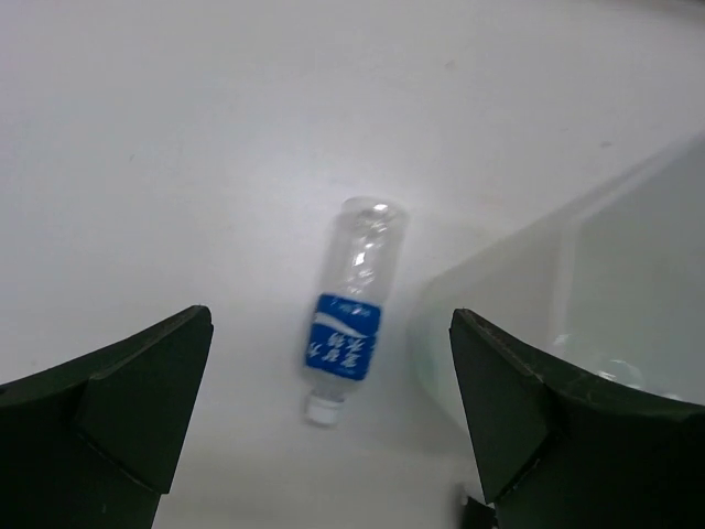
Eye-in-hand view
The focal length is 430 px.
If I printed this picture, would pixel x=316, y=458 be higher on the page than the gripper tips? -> No.
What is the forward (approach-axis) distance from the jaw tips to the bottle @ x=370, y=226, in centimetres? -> That'd be 24.0 centimetres.
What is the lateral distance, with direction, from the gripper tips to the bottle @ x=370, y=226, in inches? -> 1.2 inches right, more or less.
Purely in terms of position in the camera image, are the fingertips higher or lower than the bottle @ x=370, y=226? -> The fingertips are lower in the camera image.
